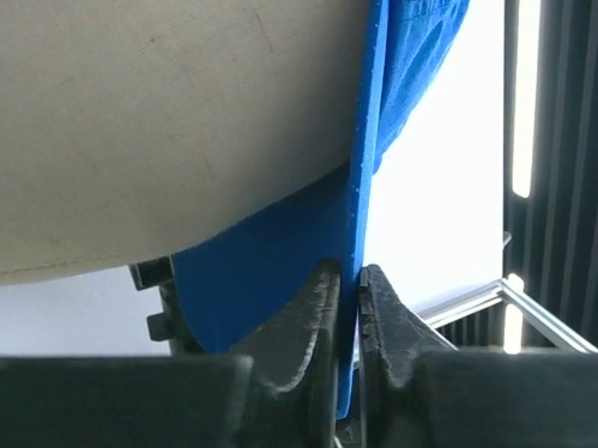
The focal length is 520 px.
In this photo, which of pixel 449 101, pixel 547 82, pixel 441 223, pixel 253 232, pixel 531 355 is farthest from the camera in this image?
pixel 547 82

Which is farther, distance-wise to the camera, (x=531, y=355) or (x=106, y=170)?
(x=106, y=170)

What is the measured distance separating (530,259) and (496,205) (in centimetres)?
205.9

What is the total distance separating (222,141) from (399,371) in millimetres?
94

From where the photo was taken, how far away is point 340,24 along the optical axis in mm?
147

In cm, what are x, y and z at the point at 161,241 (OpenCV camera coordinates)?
(-3.9, 0.5, 15.5)

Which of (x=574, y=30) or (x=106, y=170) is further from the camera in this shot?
(x=574, y=30)

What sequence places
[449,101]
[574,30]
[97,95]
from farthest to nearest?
1. [574,30]
2. [449,101]
3. [97,95]

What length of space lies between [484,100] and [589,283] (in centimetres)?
196.7

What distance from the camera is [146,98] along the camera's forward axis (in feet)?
0.44

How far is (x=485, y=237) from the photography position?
1.04 metres

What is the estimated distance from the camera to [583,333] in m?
2.59

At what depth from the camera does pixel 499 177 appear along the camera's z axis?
993mm

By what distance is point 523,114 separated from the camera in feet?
8.33

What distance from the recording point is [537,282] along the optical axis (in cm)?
283.8

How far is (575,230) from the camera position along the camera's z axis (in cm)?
241.2

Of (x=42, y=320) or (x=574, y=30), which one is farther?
(x=574, y=30)

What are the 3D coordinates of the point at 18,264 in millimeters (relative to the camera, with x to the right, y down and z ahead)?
(-75, 11, 148)

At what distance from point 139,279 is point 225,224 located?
0.21 metres

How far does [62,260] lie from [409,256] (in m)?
0.87

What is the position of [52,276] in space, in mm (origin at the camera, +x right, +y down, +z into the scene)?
(-69, 15, 154)

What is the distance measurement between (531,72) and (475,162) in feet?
5.83

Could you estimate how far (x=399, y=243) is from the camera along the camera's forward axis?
3.133 ft
